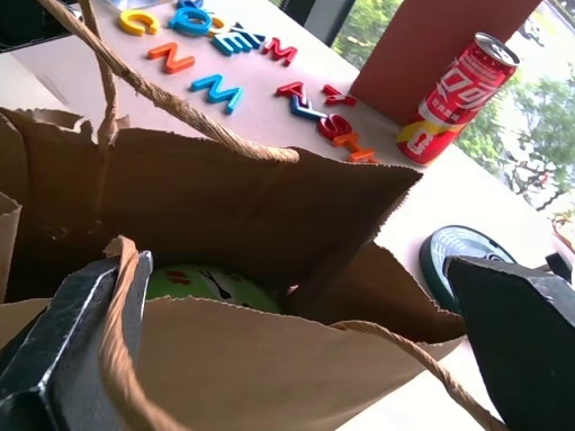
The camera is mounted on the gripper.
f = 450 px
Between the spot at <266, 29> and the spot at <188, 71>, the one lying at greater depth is the spot at <266, 29>.
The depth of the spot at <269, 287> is 26 cm.
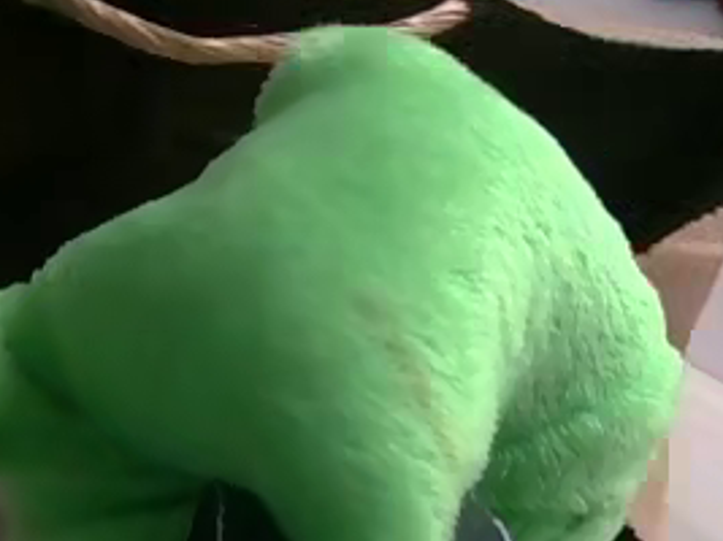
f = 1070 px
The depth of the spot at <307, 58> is 11 cm.
